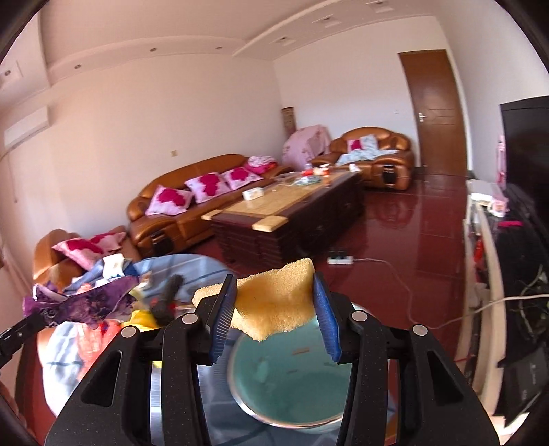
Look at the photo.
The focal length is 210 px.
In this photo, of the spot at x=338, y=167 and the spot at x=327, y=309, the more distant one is the spot at x=338, y=167.
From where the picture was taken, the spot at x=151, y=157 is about 2.5 metres away.
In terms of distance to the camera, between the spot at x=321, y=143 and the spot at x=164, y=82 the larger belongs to the spot at x=321, y=143.
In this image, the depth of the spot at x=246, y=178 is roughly 2.7 metres.
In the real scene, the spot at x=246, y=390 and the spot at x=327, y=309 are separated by 0.3 metres, point to point.
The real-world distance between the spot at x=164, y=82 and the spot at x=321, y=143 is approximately 2.9 metres.
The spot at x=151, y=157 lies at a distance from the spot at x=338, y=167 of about 2.5 metres.
